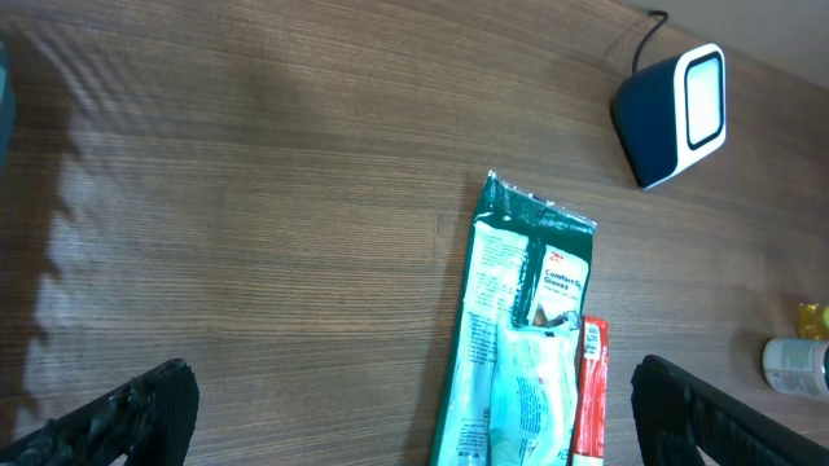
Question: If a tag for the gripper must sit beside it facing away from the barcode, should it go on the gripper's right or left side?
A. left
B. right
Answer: A

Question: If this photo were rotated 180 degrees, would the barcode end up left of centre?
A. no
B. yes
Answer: B

